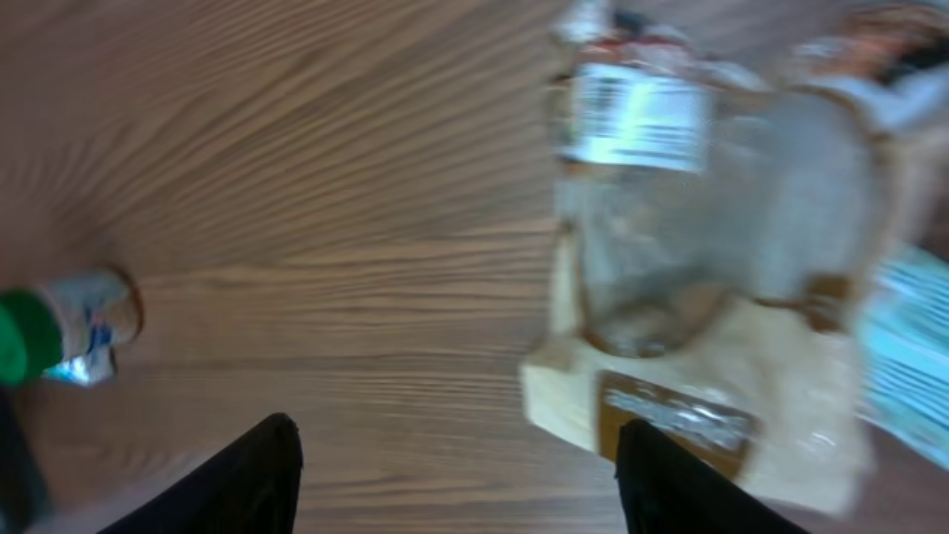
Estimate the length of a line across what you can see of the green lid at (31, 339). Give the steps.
Physical span ~ 6.2 cm
Edges: (31, 292), (31, 378)
Apparent span = 378 - 292 = 86 px
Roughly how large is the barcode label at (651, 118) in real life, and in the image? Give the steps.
Physical span ~ 5.0 cm
Edges: (578, 111), (706, 124)
Apparent span = sqrt((706 - 578)**2 + (124 - 111)**2) = 129 px
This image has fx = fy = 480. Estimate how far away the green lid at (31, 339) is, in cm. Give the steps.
Depth = focal length * physical span / apparent span = 480 * 6.2 / 86 = 34.6 cm
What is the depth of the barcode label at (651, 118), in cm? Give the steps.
Depth = focal length * physical span / apparent span = 480 * 5.0 / 129 = 18.6 cm
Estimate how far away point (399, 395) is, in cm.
31.9
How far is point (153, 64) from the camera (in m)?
0.332
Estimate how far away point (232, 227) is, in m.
0.341
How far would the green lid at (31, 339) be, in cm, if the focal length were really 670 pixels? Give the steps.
Depth = focal length * physical span / apparent span = 670 * 6.2 / 86 = 48.3 cm
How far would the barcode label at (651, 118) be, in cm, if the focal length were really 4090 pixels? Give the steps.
Depth = focal length * physical span / apparent span = 4090 * 5.0 / 129 = 158.5 cm
